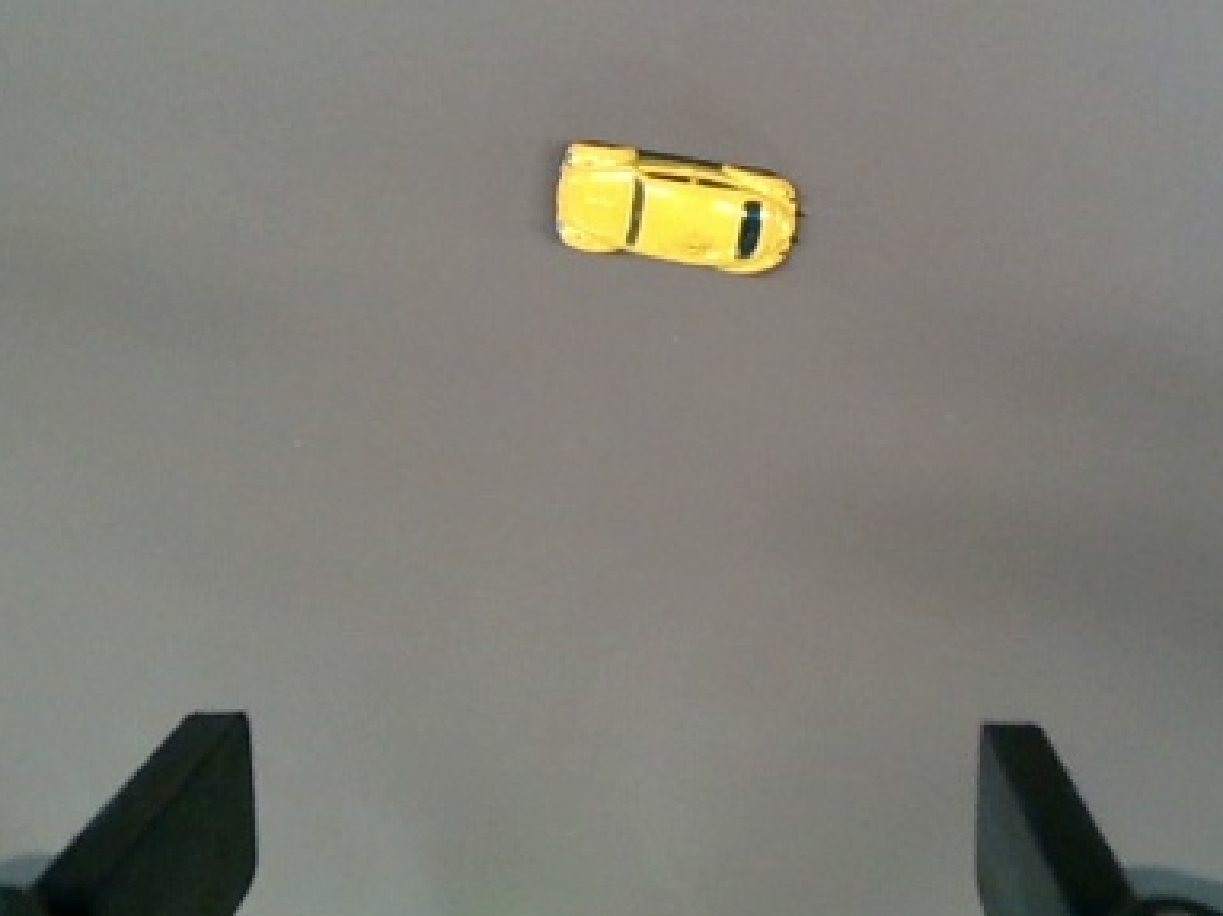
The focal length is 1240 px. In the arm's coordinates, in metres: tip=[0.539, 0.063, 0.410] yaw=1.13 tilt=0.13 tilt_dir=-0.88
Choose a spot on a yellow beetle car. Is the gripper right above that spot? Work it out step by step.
Yellow beetle car: pixel (688, 212)
Where the gripper would land: (721, 232)
Error right in the image ≈ -0.013 m
Error up in the image ≈ 0.009 m
Image right, in the arm's axes = (cos(yaw), sin(yaw)) = (cos(1.13), sin(1.13)) = (0.427, 0.904)
Image up, in the arm's axes = (-sin(yaw), cos(yaw)) = (-0.904, 0.427)
Move = error right · image right + error up · image up = -0.013 · (0.427, 0.904) + 0.009 · (-0.904, 0.427) = (-0.014, -0.008) m
Target = tip + move = (0.539, 0.063) + (-0.014, -0.008) = (0.525, 0.055) m
Length of the move = √((-0.014)² + (-0.008)²) = 0.016 m
Lined up (within 0.02 m)? 0.016 < 0.02, so yes
